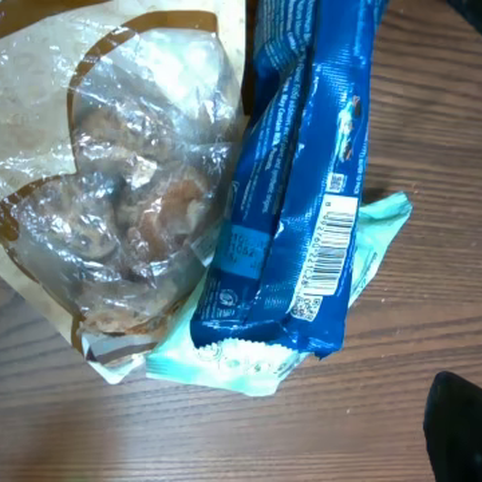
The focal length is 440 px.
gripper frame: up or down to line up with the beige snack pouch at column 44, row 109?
Up.
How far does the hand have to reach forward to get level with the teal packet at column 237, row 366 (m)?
0.093 m.
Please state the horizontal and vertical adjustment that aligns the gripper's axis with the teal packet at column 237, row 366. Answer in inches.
0.9 in to the right, 2.9 in down.
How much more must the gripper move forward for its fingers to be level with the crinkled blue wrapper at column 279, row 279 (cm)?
6.4 cm.
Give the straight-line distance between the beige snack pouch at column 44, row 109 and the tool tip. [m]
0.104 m.
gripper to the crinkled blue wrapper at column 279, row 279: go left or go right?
Right.
